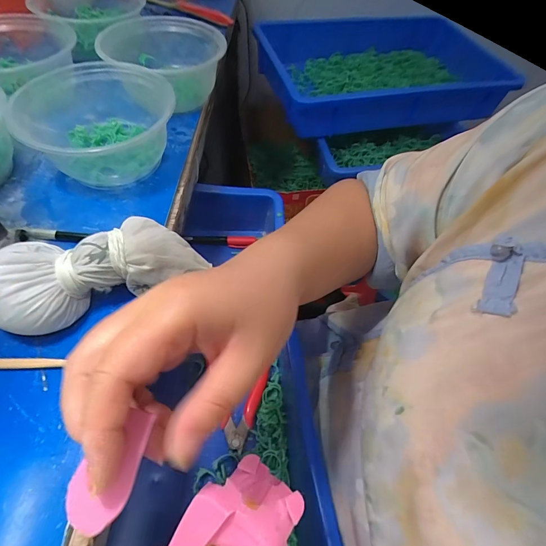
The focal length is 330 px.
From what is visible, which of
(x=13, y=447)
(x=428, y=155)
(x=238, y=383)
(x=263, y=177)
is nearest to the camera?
(x=238, y=383)

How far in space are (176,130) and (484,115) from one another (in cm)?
57.4

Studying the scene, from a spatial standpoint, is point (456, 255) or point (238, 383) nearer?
point (238, 383)

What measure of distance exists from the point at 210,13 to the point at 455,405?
630 mm

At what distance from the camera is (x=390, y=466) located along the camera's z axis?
8.58 inches

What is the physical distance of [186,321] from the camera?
0.14 meters

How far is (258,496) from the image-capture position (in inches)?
7.92

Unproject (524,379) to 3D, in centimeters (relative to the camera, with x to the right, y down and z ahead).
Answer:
(12.9, 5.4, 17.0)

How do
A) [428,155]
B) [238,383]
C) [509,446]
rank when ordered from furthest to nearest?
1. [428,155]
2. [509,446]
3. [238,383]

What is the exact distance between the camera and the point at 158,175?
33.5 cm

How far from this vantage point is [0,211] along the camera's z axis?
29.2 cm

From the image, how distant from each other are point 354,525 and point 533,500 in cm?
14.2

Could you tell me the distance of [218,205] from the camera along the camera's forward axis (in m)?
0.44

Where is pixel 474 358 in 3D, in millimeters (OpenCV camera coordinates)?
(113, 48, 186)

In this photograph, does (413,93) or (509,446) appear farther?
(413,93)

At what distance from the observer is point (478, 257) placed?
20.4cm

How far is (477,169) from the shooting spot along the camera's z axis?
0.22 metres

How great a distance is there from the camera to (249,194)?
0.43m

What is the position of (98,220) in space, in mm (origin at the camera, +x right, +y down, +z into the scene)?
(-154, -46, 296)

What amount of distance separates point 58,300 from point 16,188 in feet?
0.54

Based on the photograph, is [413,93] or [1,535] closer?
[1,535]

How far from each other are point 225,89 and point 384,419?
815mm

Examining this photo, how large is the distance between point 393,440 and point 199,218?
0.35 m
